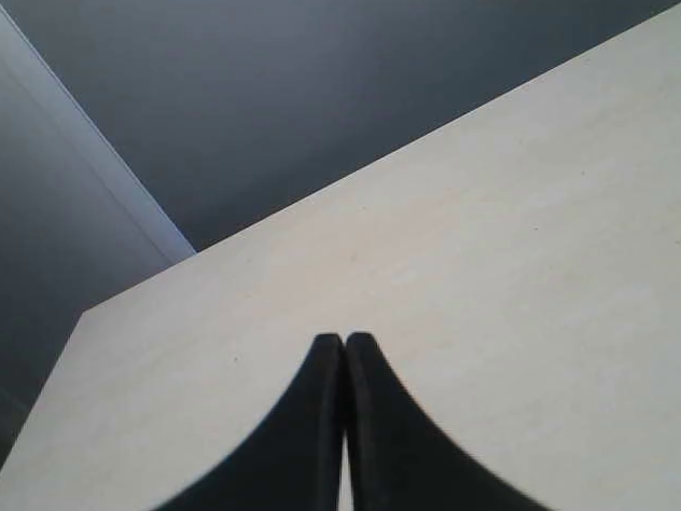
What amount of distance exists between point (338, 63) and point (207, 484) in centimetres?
87.9

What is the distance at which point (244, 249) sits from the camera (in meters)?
0.668

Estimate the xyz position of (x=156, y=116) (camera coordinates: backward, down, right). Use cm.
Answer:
(-90.5, -23.8, -31.5)

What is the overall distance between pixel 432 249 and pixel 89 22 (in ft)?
2.240

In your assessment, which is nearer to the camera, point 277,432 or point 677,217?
point 277,432

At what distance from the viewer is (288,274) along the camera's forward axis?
1.853 ft

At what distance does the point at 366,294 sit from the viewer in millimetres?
471

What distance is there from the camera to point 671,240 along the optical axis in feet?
1.164

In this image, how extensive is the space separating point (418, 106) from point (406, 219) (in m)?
0.449

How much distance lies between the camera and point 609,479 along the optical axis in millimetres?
263

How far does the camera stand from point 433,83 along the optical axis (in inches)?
35.40

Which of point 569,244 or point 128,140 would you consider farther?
point 128,140

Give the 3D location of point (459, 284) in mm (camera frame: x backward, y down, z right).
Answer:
(-422, 22, 94)

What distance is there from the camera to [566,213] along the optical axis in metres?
0.427

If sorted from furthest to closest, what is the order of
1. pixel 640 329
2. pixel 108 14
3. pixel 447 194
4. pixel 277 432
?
pixel 108 14
pixel 447 194
pixel 640 329
pixel 277 432

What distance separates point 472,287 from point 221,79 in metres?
0.637

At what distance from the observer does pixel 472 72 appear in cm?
89.3

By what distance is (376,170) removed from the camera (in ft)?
2.175

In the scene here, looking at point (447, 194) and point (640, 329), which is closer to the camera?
point (640, 329)

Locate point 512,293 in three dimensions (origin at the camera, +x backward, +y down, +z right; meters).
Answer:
(-0.387, 0.027, 0.124)

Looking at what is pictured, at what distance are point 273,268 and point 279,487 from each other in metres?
0.531

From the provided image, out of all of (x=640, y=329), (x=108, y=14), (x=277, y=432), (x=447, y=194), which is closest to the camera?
(x=277, y=432)

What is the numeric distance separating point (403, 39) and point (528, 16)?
0.663ft
